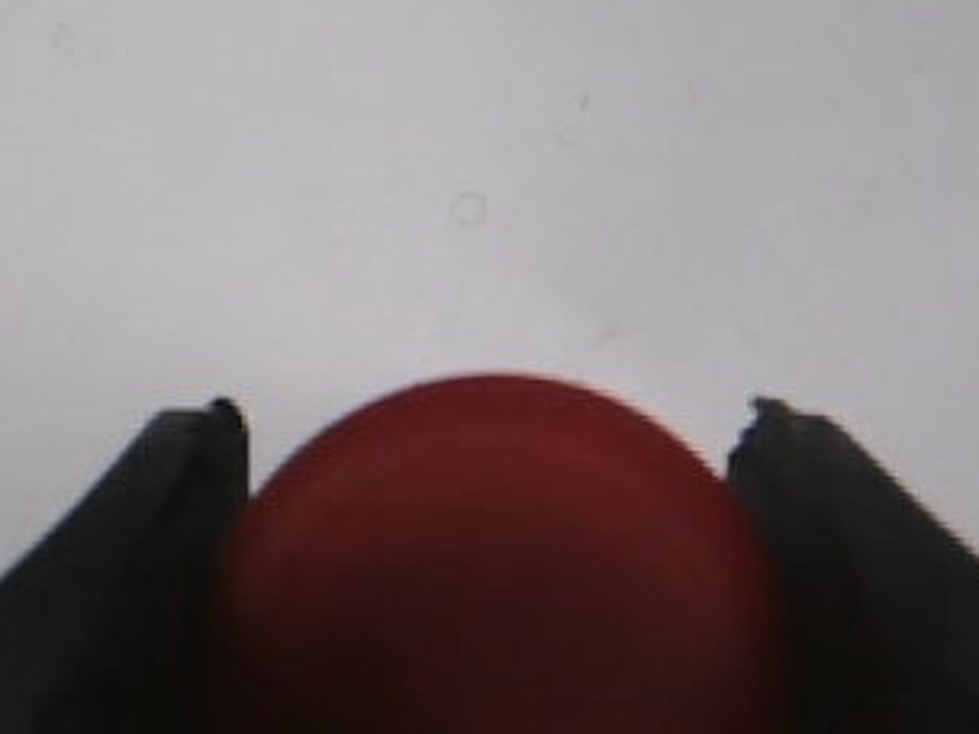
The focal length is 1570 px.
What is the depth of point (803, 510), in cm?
10.9
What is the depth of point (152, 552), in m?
0.099
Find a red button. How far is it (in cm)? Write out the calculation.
Position in the image: (497, 713)
Edge pixels: (207, 688), (787, 688)
Size in the image = 787 - 207 = 580 px
Actual size ≈ 3.8 cm
Distance from the camera = focal length * actual size / size in the image = 1570 * 3.8 / 580 = 10.3 cm
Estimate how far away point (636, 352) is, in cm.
24.3
